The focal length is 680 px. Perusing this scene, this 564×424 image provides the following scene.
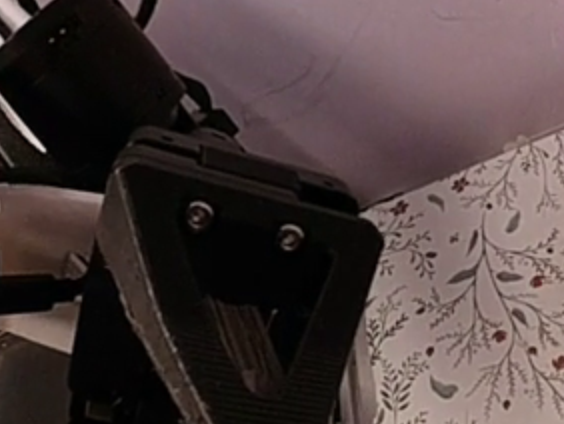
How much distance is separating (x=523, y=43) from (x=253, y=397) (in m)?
0.613

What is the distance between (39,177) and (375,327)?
0.414 m

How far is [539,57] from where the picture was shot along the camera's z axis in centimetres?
64.5

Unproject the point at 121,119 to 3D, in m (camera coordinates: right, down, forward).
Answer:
(-0.057, -0.032, 0.233)

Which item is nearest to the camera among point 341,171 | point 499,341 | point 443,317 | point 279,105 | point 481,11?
point 499,341

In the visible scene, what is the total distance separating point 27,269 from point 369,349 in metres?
0.412

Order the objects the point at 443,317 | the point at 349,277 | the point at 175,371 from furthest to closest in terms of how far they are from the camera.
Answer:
the point at 443,317 > the point at 349,277 > the point at 175,371

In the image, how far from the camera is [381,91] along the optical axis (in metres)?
0.678

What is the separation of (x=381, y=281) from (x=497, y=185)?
0.467 ft

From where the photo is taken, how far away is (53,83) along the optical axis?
8.82 inches

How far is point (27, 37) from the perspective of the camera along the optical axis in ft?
0.719

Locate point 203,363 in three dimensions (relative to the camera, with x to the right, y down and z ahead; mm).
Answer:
(-14, 25, 114)

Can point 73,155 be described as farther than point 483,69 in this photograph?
No

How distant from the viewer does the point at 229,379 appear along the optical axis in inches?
4.43

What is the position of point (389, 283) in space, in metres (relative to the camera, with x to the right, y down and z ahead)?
(0.094, 0.063, 0.598)

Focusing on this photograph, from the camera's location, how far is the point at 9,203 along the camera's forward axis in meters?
0.177

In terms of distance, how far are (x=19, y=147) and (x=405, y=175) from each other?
0.555m

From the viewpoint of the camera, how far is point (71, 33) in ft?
0.729

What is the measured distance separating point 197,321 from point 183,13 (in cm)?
55.5

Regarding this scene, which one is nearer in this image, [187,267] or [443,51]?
[187,267]

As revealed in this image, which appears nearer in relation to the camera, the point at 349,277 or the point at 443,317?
the point at 349,277

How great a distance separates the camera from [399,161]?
0.730 meters

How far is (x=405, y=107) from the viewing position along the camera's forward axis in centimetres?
68.8
